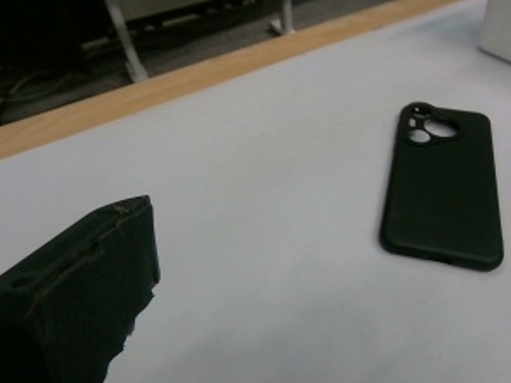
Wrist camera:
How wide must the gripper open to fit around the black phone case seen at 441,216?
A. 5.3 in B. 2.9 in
B.
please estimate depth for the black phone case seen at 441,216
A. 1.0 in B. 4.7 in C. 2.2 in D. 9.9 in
D.
